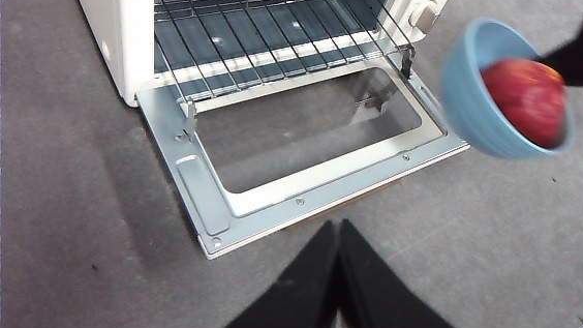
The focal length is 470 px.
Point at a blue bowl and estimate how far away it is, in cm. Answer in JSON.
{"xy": [473, 116], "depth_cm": 38.3}
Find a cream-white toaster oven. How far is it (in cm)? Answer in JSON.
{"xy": [261, 5], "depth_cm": 56.5}
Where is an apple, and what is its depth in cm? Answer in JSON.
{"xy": [527, 88], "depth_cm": 38.8}
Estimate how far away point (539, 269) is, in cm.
47.9
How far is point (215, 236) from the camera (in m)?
0.357
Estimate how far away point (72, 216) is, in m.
0.370
